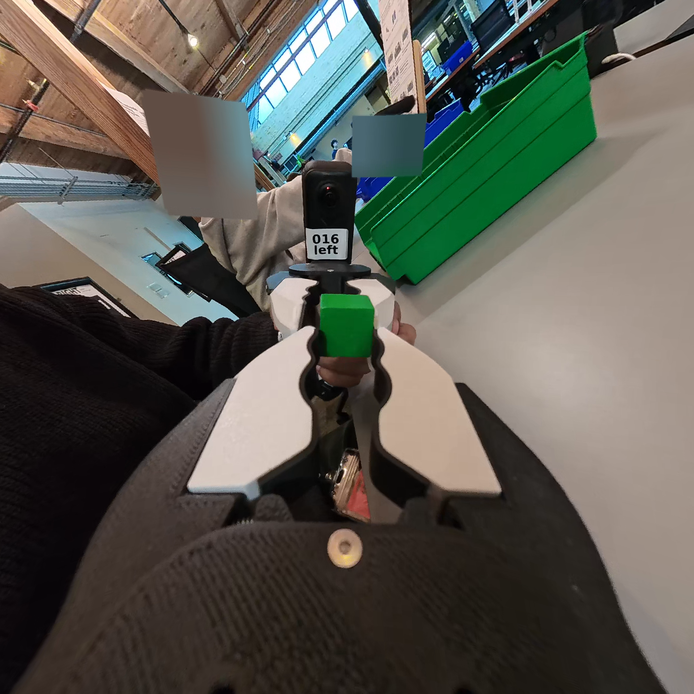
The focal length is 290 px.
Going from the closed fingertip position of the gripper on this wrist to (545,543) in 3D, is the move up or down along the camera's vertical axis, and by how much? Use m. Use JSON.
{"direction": "down", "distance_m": 0.045}

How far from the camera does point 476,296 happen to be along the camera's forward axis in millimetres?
298

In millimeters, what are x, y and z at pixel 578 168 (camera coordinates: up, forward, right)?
(200, 326, 260)

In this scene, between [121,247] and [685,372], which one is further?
[121,247]

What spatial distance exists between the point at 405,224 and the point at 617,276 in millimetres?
220

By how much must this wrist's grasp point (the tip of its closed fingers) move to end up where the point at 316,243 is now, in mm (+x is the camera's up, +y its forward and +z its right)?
(88, 123, -28)

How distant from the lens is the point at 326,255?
0.277 m

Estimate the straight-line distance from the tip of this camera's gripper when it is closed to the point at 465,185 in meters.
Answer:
0.307

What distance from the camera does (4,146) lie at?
2772mm

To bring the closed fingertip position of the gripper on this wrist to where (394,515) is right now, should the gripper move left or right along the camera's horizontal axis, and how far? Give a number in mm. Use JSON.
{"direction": "right", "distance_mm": 33}

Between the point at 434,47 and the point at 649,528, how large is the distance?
6281mm

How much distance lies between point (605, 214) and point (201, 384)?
48.6cm

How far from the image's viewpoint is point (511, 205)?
36.8 centimetres

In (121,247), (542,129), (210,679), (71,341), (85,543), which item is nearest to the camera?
(210,679)

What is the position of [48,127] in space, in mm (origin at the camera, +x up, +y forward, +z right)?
(2425, 3216, -3300)

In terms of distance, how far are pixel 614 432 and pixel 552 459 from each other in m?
0.031

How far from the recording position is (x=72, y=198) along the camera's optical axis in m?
3.796

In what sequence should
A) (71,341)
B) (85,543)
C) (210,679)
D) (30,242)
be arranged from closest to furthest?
1. (210,679)
2. (85,543)
3. (71,341)
4. (30,242)

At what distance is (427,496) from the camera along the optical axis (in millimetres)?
65

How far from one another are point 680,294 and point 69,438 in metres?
0.428

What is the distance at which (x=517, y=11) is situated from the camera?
6.469ft

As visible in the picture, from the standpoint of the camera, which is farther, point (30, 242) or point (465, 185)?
point (30, 242)

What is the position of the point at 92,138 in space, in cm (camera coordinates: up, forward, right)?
(269.8, 376.3, -328.6)

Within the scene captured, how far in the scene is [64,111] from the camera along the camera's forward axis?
11.145 ft

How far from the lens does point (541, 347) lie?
0.207 m

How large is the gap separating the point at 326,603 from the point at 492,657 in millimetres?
24
